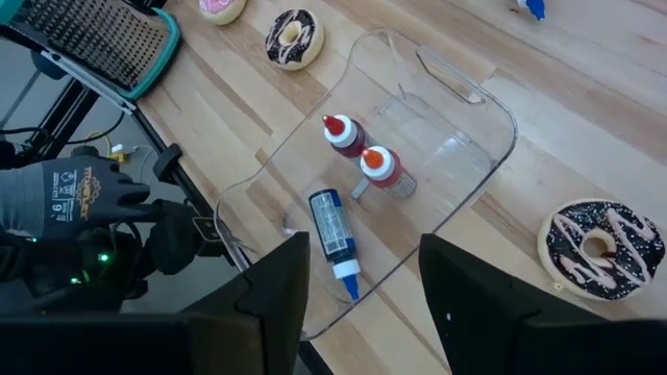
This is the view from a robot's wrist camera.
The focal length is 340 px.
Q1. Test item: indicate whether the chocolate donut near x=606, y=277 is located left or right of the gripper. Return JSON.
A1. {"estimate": "right"}

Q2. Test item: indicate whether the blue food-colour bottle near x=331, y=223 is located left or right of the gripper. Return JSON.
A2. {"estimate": "left"}

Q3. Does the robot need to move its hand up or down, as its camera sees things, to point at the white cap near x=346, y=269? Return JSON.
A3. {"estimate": "down"}

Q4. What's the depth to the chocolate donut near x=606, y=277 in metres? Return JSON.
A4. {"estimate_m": 0.267}

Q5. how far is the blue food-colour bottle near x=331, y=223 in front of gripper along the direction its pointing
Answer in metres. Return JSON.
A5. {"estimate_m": 0.233}

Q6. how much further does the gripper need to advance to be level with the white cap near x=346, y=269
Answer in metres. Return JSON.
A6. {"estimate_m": 0.209}

